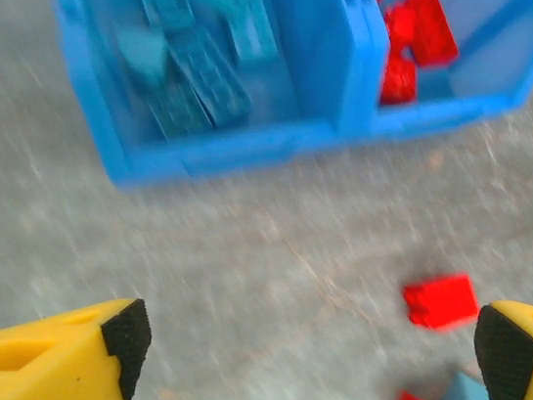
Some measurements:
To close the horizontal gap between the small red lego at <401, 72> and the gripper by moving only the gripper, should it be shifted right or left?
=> Right
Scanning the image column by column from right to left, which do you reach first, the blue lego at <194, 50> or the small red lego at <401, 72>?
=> The small red lego
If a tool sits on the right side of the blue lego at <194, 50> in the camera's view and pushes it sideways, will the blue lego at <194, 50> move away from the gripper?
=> Yes
